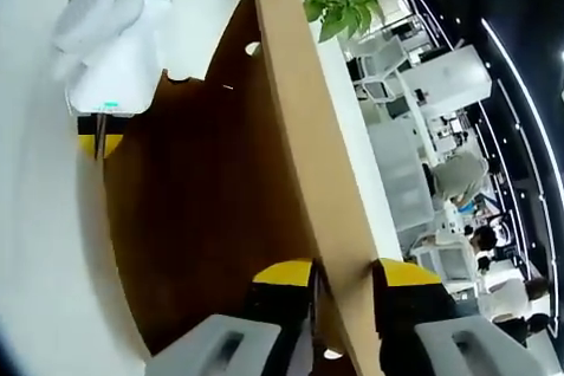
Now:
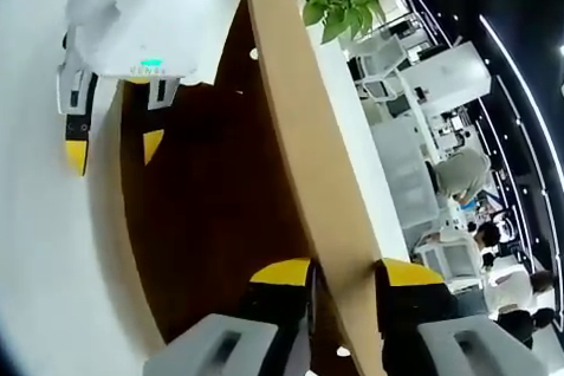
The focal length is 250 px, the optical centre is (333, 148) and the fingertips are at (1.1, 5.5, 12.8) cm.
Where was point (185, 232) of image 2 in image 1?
[171, 228]
